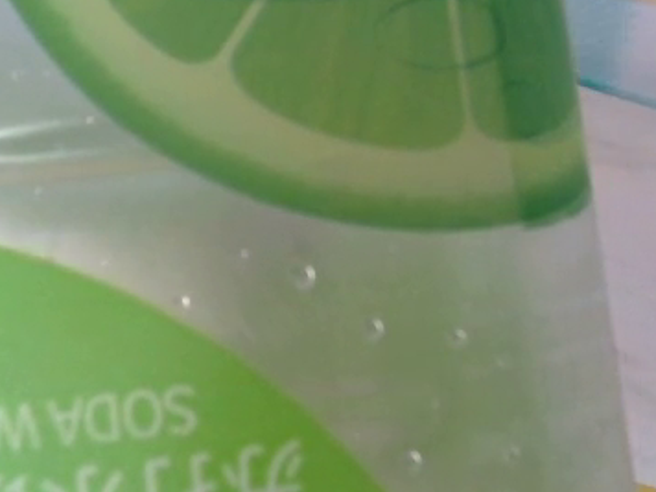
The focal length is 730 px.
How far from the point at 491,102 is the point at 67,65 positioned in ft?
0.108

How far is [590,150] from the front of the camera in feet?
1.951

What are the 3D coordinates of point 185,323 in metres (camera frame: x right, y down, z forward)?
(-0.010, 0.006, 0.052)

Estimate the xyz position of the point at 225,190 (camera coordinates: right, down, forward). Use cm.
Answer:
(-0.8, -0.4, 5.4)

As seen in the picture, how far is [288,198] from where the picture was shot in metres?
0.054

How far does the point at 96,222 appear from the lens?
5.2 centimetres

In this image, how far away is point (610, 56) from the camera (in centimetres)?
62.1

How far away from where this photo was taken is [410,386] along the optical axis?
55mm

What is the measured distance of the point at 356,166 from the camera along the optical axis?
0.180ft

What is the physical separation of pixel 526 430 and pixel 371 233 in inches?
0.78

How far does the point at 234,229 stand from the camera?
54 millimetres

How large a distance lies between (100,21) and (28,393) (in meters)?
0.028

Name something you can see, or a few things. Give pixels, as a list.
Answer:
- lime soda-water bottle [212, 257]

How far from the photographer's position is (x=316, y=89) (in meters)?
0.055
